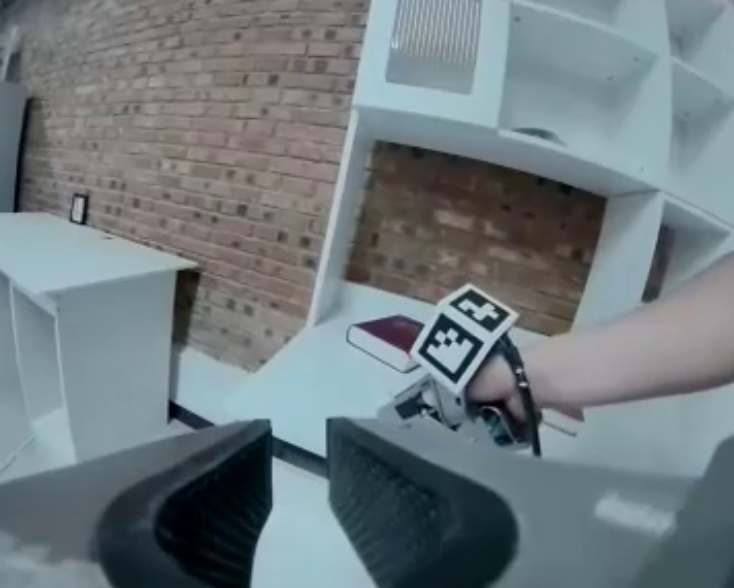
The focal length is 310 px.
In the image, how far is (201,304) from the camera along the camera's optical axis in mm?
1097

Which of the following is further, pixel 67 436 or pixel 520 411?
pixel 67 436

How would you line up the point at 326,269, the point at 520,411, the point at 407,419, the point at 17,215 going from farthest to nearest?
the point at 17,215, the point at 326,269, the point at 407,419, the point at 520,411

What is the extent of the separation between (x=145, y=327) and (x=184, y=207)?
478 millimetres

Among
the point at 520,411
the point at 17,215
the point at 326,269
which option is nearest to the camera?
the point at 520,411

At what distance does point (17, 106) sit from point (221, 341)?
1.870 meters

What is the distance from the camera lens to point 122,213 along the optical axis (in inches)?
41.38

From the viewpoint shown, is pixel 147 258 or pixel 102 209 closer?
pixel 147 258

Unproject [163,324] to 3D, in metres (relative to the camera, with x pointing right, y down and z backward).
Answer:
(-0.713, 0.127, -0.960)

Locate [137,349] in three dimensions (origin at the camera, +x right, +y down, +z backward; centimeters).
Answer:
(-74.2, 20.5, -84.8)

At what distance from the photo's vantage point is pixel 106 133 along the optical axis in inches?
38.22

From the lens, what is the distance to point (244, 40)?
0.832 m

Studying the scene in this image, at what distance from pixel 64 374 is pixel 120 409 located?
12.12 inches

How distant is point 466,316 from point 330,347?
0.418 metres

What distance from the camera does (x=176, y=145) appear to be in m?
0.956

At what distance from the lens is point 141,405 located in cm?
93.4

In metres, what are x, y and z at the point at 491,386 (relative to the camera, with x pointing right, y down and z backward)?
(0.119, 0.087, -0.296)

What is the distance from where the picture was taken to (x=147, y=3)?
0.796 meters

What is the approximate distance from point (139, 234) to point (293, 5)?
1.088 metres

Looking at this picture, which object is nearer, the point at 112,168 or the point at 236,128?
the point at 236,128

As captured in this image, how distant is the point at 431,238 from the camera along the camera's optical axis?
0.946 metres

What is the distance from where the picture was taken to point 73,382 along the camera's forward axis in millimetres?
612

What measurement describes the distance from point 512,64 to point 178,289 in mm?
1369
